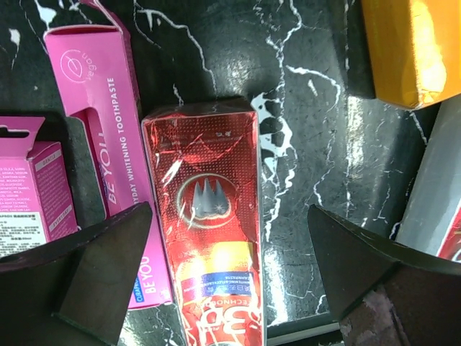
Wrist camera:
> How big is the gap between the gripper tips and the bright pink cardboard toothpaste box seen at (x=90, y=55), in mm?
99
